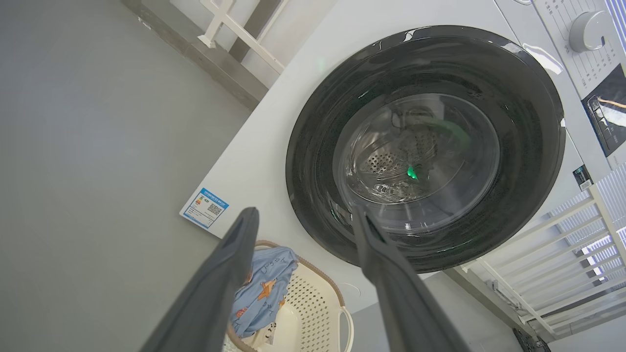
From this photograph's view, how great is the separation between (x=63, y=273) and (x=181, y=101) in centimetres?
61.5

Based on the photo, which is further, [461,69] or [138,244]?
[138,244]

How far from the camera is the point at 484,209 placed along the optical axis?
463 millimetres

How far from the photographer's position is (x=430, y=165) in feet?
1.556

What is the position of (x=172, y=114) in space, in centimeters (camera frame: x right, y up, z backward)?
(-44.3, 17.9, -75.6)

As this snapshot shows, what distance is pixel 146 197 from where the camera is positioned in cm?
53.1

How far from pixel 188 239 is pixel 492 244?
2.114ft

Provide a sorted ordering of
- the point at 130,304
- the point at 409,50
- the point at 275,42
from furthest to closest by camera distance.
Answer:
the point at 275,42 → the point at 130,304 → the point at 409,50

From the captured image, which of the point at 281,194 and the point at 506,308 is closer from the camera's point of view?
the point at 281,194

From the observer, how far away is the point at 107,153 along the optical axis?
0.529m

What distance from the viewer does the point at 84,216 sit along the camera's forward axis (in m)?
0.423

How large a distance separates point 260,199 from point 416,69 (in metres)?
0.362

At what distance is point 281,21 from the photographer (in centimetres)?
91.8

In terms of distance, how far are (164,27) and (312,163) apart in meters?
1.067

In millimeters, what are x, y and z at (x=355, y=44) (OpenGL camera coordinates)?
(62, 181, -342)

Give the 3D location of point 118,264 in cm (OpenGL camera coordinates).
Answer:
(-34.4, -16.6, -41.5)

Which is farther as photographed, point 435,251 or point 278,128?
point 435,251

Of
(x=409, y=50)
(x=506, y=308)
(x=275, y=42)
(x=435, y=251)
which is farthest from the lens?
(x=506, y=308)

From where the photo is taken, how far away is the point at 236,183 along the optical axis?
478 millimetres

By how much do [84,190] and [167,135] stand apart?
11.06 inches

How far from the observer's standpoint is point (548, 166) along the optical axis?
38.3 cm

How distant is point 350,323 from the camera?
51.8 cm

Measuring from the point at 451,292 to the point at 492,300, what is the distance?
0.458 m
